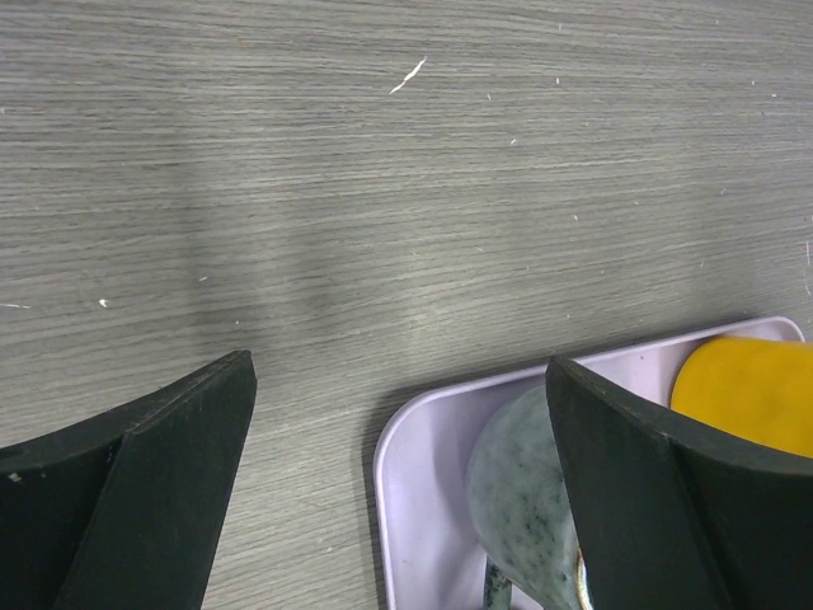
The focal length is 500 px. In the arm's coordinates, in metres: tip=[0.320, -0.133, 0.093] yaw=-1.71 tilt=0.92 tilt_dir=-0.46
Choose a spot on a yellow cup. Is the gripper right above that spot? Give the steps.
Yellow cup: at (743, 386)
Spot straight below the gripper: (333, 339)
Offset right in the image ≈ 0.209 m
Offset up in the image ≈ -0.026 m
Image right, in the arm's axes = (cos(yaw), sin(yaw)) = (cos(-1.71), sin(-1.71)) = (-0.139, -0.990)
Image up, in the arm's axes = (-sin(yaw), cos(yaw)) = (0.990, -0.139)
Move = offset right · image right + offset up · image up = 0.209 · (-0.139, -0.990) + (-0.026) · (0.990, -0.139) = (-0.055, -0.203) m
Goal = tip + move = (0.320, -0.133) + (-0.055, -0.203) = (0.265, -0.336) m
Length of the move = √((-0.055)² + (-0.203)²) = 0.210 m
Lined up (within 0.02 m)? 0.210 ≥ 0.02, so no
